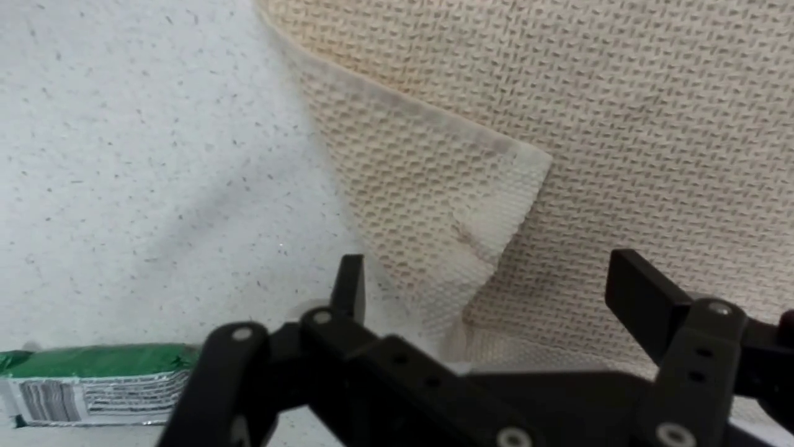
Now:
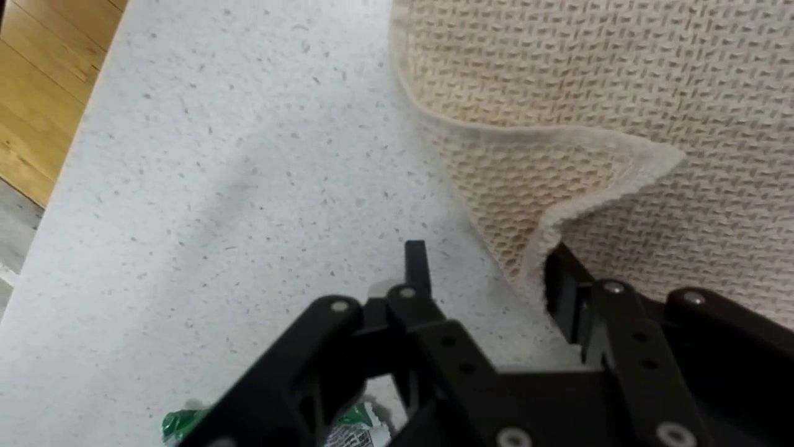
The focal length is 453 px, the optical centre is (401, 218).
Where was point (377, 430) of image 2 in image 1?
hidden
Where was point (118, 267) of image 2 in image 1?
out of view
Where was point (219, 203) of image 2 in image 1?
[66, 134]
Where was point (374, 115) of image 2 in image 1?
[224, 62]
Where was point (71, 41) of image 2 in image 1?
out of view
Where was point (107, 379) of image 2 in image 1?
out of view
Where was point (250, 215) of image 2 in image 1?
[99, 150]
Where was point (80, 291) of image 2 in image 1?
out of view
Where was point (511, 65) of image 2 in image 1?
[349, 31]
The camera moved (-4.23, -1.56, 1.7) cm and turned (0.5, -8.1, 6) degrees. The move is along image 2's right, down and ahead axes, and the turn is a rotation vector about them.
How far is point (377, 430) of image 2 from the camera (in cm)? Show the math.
Same point in image 1: hidden, so can't triangulate
Depth by eye ≈ 24.2 cm
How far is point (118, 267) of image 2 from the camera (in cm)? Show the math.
Same point in image 1: out of view, so can't triangulate
Depth by eye ≈ 24.6 cm
